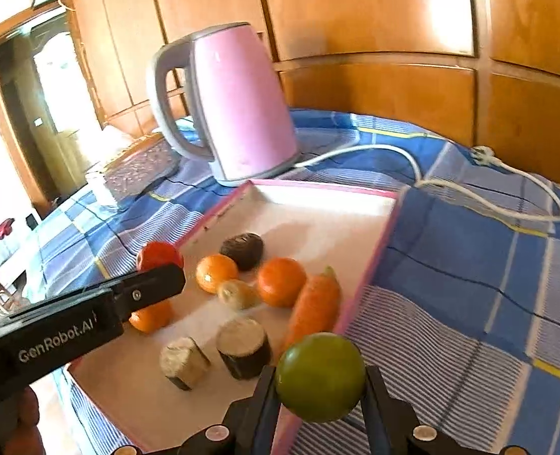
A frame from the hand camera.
Find the carrot and give the pixel. If something is missing from the image, reply missing.
column 314, row 310
I need to know: is the surface at column 89, row 317 nearer the camera than the small brownish fruit at column 237, row 293 is? If something is missing from the image, reply missing.
Yes
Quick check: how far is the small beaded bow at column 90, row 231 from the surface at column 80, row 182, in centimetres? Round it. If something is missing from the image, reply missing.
missing
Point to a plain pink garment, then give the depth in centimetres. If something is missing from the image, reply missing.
missing
Depth estimate for the checked blue cloth at column 554, row 318, please. [centimetres] Round it. If something is missing from the image, reply missing.
17 centimetres
Would you say the lime is behind the surface at column 179, row 116, depth-wise, from the camera's view? If something is missing from the image, reply missing.
No
